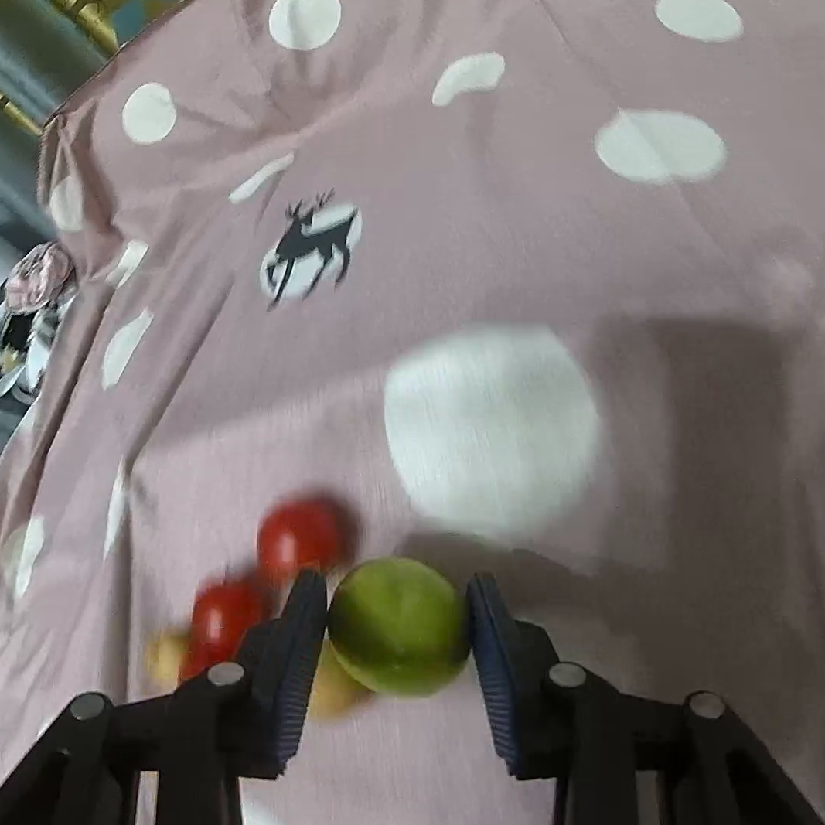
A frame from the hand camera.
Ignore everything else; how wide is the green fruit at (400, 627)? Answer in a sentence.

I'd estimate 3.3 centimeters.

